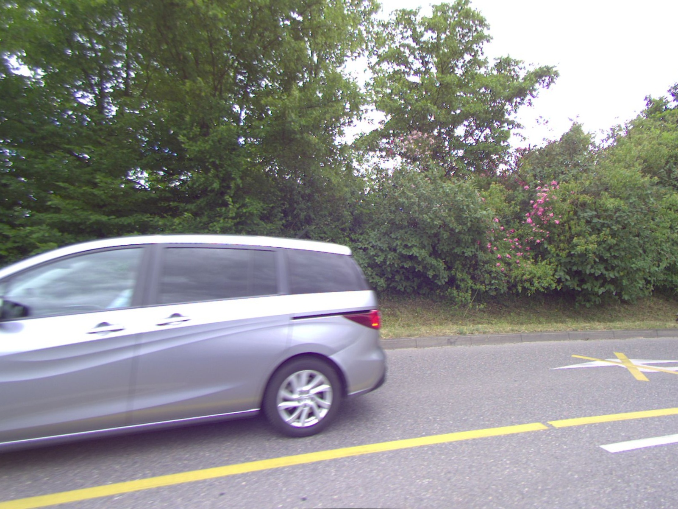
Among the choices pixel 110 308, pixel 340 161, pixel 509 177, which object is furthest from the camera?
pixel 509 177

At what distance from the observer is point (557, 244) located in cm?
896

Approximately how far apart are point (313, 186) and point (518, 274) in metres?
4.97

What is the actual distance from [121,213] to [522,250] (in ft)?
27.4

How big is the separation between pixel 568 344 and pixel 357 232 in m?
5.32

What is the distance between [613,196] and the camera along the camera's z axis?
866cm

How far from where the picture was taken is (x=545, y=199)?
9.10 meters

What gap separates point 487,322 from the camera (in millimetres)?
8592

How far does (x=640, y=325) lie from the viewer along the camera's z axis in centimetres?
777

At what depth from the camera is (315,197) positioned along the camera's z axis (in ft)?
31.5

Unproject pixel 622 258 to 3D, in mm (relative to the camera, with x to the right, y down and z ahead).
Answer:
(6122, 95, 8789)

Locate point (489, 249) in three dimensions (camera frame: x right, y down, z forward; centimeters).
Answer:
(353, -12, 965)

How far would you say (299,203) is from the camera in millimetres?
9541

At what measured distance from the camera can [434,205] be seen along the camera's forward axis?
7.98 m

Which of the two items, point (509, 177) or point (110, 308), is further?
point (509, 177)

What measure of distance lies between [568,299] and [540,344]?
163 inches

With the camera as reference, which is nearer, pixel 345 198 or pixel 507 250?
pixel 507 250

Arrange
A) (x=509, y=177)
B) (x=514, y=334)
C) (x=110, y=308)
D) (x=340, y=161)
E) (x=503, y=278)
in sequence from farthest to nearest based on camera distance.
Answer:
(x=509, y=177) > (x=503, y=278) > (x=340, y=161) > (x=514, y=334) > (x=110, y=308)

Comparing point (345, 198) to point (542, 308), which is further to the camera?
point (345, 198)

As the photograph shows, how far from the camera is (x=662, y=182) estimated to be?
10.3 meters

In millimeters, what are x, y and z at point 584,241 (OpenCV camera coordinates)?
(5009, -250, 8351)

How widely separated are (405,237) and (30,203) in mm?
6961

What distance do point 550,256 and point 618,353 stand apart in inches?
117
